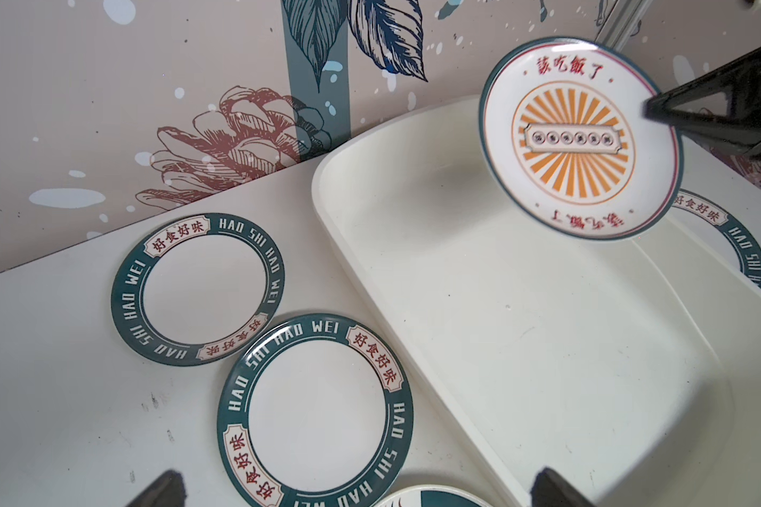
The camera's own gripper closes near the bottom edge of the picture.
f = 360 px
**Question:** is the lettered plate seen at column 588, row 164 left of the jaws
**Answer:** no

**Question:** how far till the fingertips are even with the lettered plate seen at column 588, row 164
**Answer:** 10.1 in

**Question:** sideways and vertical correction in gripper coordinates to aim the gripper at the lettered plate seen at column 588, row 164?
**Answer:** right: 7.9 in / up: 1.3 in

